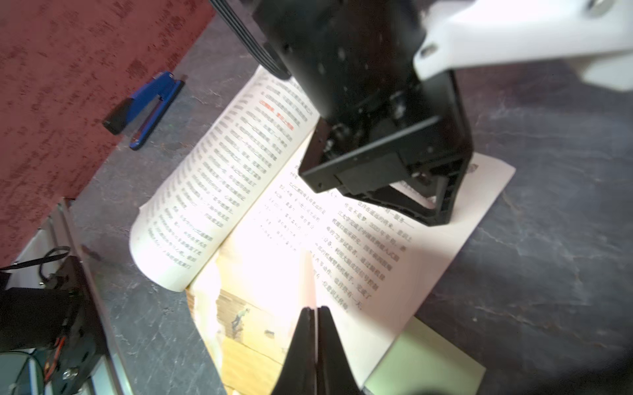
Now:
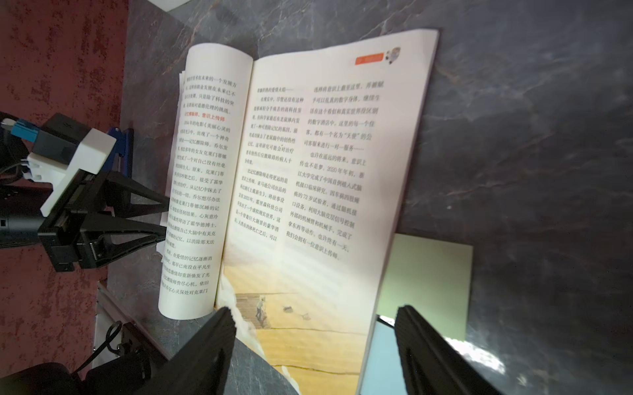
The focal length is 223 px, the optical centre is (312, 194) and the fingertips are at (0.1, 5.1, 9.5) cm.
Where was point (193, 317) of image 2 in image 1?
[162, 285]
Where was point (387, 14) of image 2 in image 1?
[475, 131]
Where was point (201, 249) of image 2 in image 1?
[207, 226]
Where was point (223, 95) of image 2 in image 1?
[302, 110]
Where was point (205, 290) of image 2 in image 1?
[188, 266]
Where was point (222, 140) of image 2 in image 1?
[280, 144]
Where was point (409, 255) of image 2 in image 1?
[420, 345]
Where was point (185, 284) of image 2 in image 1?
[175, 249]
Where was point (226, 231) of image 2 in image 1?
[238, 223]
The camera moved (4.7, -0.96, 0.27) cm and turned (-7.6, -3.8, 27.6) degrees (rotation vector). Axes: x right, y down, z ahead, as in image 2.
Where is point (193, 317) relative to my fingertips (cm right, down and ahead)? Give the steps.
In image 1: (162, 285)
Lens distortion: small
Corrected for the turn = (162, 285) rotated by (7.6, 3.8, -27.6) degrees = (236, 300)
Disparity in x = 236 - 193 = 43 px
Pixels from centre = 236 - 312 = -76 px
Depth = (focal length * move right - pixels from centre * move ahead) / disparity = (223 * 4.7 - (-76) * 0.27) / 43 = (1048.1 - (-20.52)) / 43 = 1068.62 / 43 = 24.9 cm
Right of the camera ~ -13.4 cm
Down from the camera ~ 12.9 cm
From the fingertips = (right, down, depth) - fingertips = (-13.4, 12.9, 24.9) - (0.1, 5.1, 9.5) = (-13.5, 7.8, 15.4) cm
Would closing now pinch that exact spot? no
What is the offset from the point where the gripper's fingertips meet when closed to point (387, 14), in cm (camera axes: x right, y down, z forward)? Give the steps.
In image 1: (475, 131)
Lens distortion: small
Corrected for the turn = (475, 131) rotated by (7.6, 3.8, -27.6) degrees = (449, 12)
Disparity in x = 449 - 387 = 62 px
Pixels from centre = 449 - 312 = 137 px
Depth = (focal length * move right - pixels from centre * move ahead) / disparity = (223 * 4.7 - 137 * 0.27) / 62 = (1048.1 - 36.99) / 62 = 1011.11 / 62 = 16.3 cm
Right of the camera ~ 5.5 cm
Down from the camera ~ -12.3 cm
From the fingertips = (right, down, depth) - fingertips = (5.5, -12.3, 16.3) - (0.1, 5.1, 9.5) = (5.4, -17.4, 6.8) cm
Would closing now pinch that exact spot? no
